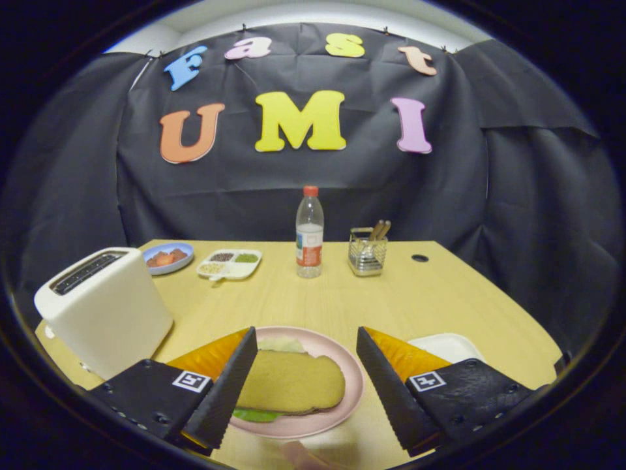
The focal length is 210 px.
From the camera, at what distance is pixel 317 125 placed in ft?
2.33

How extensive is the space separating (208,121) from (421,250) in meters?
1.00

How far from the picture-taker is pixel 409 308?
0.36 m

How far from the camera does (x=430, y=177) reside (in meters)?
0.77

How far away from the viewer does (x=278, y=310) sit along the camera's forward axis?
1.205 ft

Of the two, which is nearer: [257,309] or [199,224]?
[257,309]

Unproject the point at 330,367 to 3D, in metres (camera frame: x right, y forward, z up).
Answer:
(0.023, 0.219, -0.197)

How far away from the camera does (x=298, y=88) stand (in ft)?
2.13

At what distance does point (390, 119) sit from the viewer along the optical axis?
68.9 centimetres

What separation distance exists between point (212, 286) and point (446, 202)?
3.112 ft

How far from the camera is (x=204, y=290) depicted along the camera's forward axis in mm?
411

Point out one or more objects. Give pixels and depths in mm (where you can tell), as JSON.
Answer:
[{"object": "plate", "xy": [351, 372], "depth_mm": 203}, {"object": "greens", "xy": [253, 414]}, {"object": "bread slice", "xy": [290, 382], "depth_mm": 195}]

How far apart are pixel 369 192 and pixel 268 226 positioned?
1.396ft

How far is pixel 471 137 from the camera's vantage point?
0.65 metres

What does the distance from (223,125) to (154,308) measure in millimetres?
789

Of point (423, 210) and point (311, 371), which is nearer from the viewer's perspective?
point (311, 371)

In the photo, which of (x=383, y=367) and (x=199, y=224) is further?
(x=199, y=224)

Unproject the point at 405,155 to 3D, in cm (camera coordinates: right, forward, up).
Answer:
(37.6, 74.1, 37.7)
